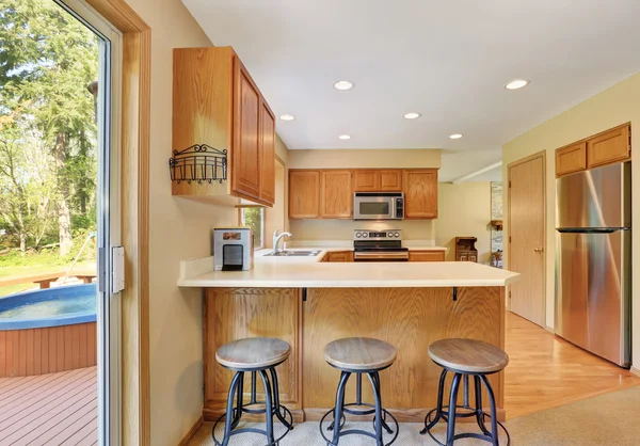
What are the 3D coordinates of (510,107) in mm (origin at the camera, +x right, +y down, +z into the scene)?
(1845, -1122, 3053)

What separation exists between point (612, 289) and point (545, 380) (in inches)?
39.3

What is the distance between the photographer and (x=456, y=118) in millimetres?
3365

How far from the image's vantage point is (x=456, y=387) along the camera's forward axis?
1452 mm

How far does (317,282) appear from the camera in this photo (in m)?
1.59

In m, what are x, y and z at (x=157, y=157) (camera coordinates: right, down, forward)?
(-0.74, -0.30, 1.44)

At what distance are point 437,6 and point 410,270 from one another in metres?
1.45

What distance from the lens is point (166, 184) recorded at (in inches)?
59.8

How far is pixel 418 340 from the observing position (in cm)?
187

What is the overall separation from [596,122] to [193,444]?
3.94 meters

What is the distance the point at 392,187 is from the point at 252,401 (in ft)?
12.1

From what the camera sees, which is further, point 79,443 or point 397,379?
point 397,379

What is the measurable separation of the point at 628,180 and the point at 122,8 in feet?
11.5

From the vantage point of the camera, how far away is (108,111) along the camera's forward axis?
4.11 feet

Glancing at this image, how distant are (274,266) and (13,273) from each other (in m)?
1.45

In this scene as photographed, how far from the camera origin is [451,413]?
1.45 metres

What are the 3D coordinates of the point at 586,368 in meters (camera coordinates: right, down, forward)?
(2.20, 1.20, 2.60)

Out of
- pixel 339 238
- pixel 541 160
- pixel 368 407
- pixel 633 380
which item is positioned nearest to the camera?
pixel 368 407

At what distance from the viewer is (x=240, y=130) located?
1620mm

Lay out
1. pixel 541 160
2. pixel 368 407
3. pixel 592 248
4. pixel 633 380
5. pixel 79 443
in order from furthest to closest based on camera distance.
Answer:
pixel 541 160
pixel 592 248
pixel 633 380
pixel 368 407
pixel 79 443

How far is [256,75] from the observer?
2.41 m

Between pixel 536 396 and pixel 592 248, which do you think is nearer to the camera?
pixel 536 396

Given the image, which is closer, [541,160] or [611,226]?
[611,226]
